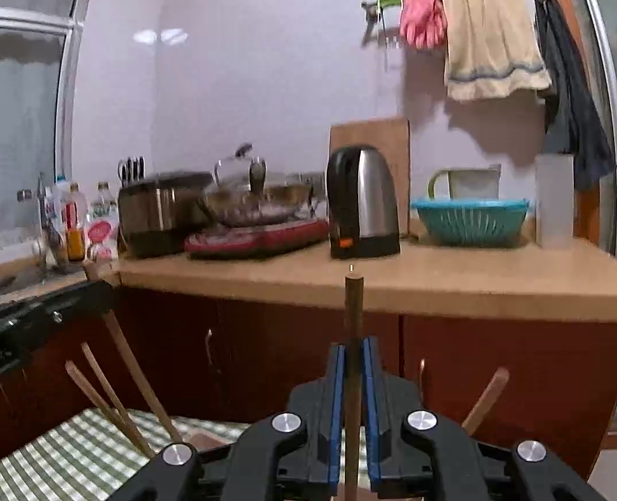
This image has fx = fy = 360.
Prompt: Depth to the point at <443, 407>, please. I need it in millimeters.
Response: About 489 millimeters from the camera.

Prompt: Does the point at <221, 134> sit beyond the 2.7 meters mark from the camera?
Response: No

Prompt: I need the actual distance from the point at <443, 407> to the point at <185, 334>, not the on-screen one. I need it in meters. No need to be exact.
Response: Roughly 0.55 meters in a straight line.

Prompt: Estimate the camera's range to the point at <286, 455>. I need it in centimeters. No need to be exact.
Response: About 7 centimeters from the camera.

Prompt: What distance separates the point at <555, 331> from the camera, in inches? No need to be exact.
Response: Depth: 15 inches.

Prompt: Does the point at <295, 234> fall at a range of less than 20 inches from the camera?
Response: No

